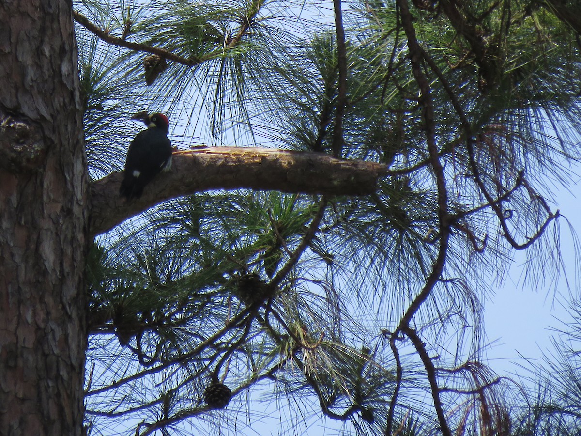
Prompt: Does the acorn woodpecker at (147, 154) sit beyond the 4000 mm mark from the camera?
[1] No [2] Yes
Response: [1] No

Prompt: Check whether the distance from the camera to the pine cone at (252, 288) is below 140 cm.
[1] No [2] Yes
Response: [1] No

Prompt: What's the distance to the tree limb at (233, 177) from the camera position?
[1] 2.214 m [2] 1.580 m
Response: [1] 2.214 m

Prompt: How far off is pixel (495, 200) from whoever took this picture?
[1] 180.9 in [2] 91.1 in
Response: [2] 91.1 in

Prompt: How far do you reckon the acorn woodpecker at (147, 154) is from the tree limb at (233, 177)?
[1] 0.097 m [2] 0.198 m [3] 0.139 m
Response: [2] 0.198 m

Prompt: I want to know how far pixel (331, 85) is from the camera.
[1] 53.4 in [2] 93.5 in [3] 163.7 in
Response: [2] 93.5 in

